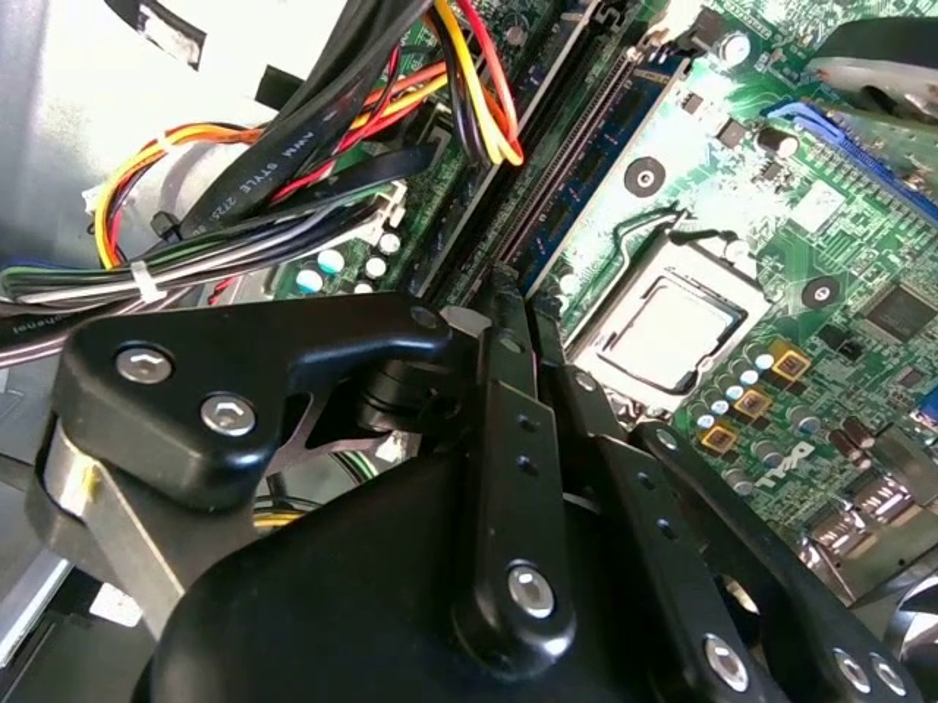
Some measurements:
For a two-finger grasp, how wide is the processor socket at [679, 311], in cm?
5.4 cm
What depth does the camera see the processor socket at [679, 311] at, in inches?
7.3 in
